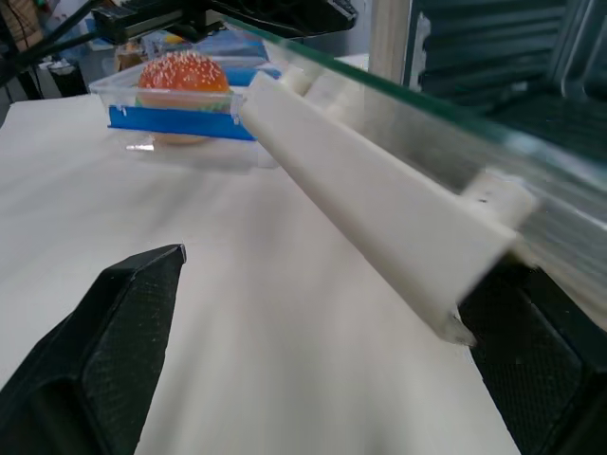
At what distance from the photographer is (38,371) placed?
5.6 centimetres

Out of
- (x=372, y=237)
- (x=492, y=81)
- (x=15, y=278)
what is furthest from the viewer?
(x=492, y=81)

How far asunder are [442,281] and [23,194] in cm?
35.8

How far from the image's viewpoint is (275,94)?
115 millimetres

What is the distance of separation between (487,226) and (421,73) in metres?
0.221

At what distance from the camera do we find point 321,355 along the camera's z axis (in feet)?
0.557

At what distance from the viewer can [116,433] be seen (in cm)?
6.3

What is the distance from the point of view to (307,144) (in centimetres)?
9.9

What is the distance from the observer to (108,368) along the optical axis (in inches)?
2.43

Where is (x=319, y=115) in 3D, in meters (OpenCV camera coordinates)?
(0.006, -0.029, 0.098)

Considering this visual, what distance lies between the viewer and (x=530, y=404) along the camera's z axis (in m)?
0.066

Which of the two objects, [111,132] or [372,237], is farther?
[111,132]

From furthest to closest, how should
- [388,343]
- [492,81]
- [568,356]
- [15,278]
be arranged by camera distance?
[492,81] → [15,278] → [388,343] → [568,356]

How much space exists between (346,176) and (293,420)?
0.108m

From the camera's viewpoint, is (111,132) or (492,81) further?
(111,132)

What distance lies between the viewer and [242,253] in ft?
0.768

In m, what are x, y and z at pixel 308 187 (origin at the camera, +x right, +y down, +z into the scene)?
(0.003, -0.010, 0.101)

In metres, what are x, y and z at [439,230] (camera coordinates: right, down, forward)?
(0.027, 0.001, 0.070)

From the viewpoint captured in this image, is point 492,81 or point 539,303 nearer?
point 539,303

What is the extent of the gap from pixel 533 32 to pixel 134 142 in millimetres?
375

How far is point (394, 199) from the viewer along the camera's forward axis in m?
0.077

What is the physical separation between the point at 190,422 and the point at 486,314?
125 millimetres

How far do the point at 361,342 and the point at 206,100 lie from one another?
232 mm
